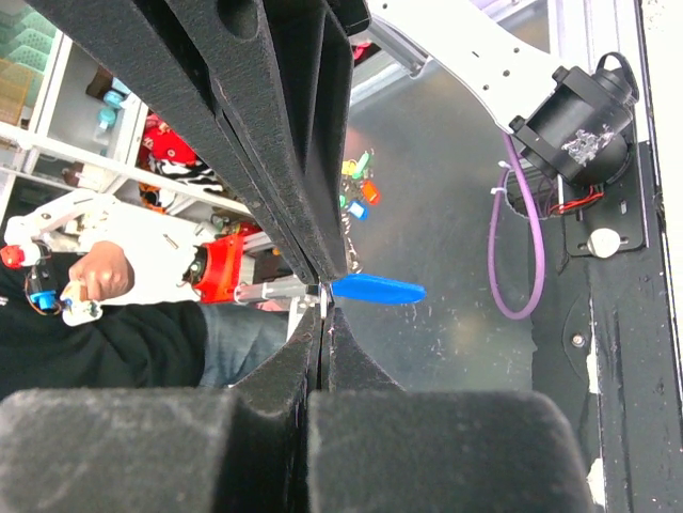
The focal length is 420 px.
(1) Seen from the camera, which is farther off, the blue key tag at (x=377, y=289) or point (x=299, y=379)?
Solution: blue key tag at (x=377, y=289)
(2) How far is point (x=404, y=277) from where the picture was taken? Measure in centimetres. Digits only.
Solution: 60.8
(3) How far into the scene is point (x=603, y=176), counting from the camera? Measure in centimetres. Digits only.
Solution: 41.2
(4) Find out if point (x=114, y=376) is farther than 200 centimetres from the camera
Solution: No
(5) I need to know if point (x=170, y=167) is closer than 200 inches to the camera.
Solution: Yes
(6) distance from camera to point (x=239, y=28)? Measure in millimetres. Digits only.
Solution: 87
